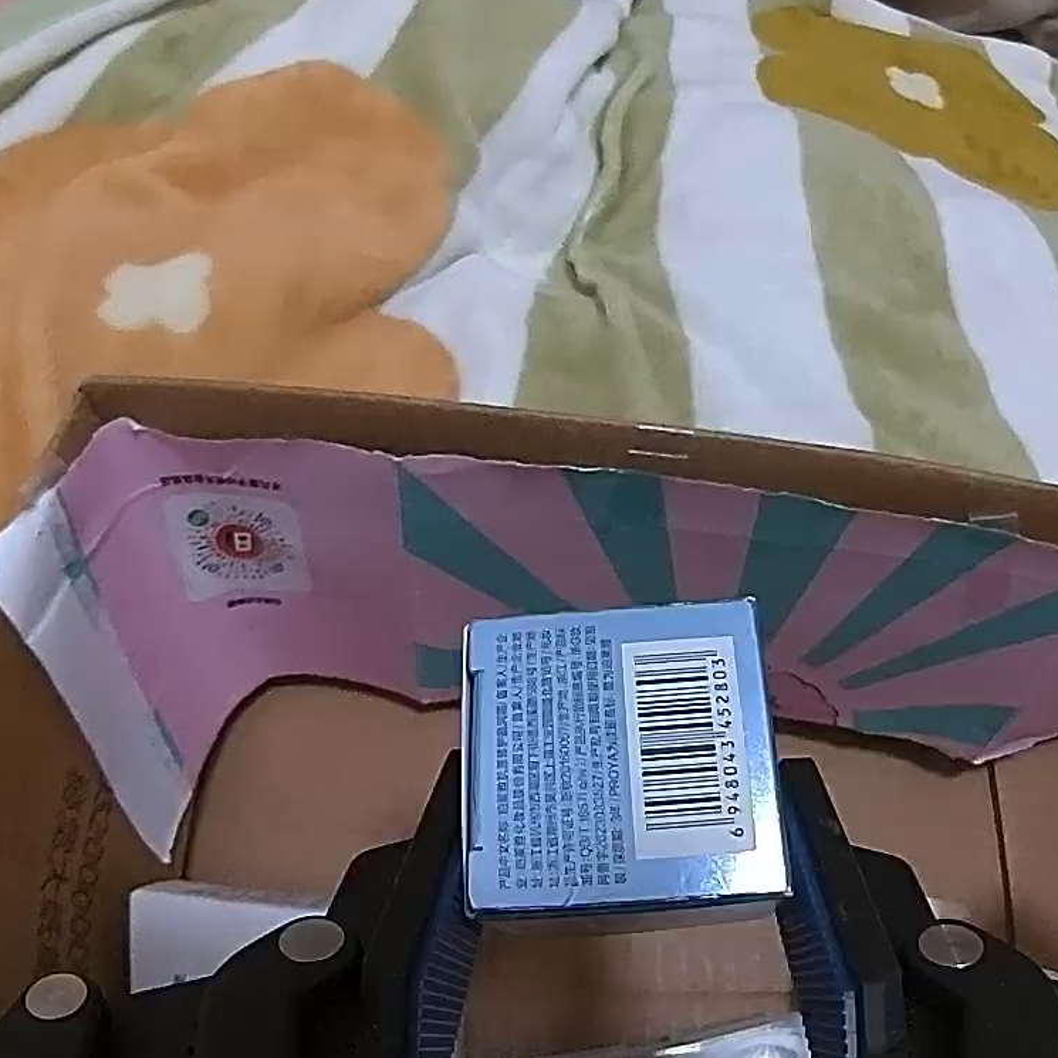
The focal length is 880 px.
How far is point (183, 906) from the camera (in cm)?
14.0
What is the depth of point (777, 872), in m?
0.09
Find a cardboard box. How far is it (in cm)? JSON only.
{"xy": [1054, 841], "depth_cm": 22.3}
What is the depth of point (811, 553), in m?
0.17
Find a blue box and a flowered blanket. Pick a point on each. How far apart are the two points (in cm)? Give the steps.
Blue box: at (619, 739), depth ≈ 9.9 cm
Flowered blanket: at (415, 129), depth ≈ 33.6 cm
Gap in the image plane ≈ 22.4 cm
Depth gap = 33.6 - 9.9 = 23.7 cm
Straight-line distance = √(gap in the image plane² + depth gap²) = √(22.4² + 23.7²) = 32.6 cm
